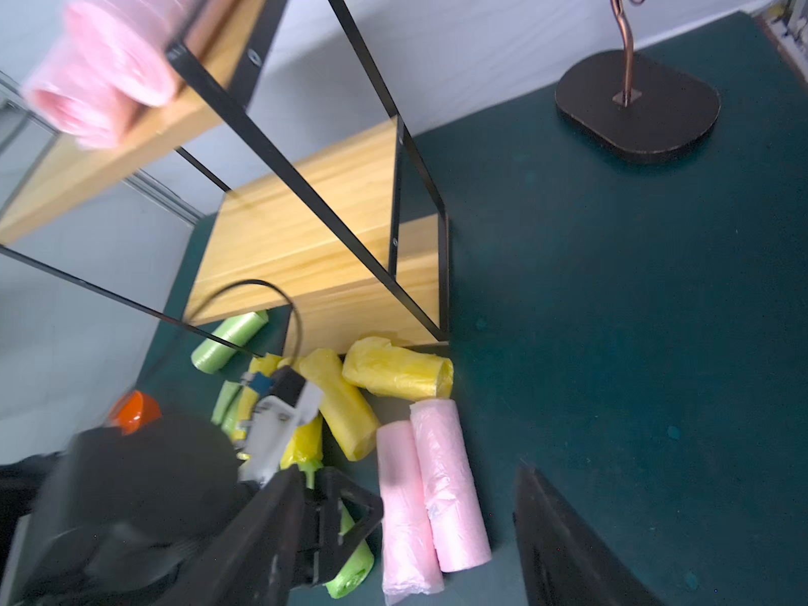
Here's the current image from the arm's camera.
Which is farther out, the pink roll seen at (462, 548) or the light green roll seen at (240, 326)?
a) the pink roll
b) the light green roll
b)
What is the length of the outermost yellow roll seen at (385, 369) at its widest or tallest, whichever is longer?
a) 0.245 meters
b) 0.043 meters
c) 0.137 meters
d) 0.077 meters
c)
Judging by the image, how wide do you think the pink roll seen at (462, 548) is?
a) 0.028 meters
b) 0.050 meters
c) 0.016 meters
b)
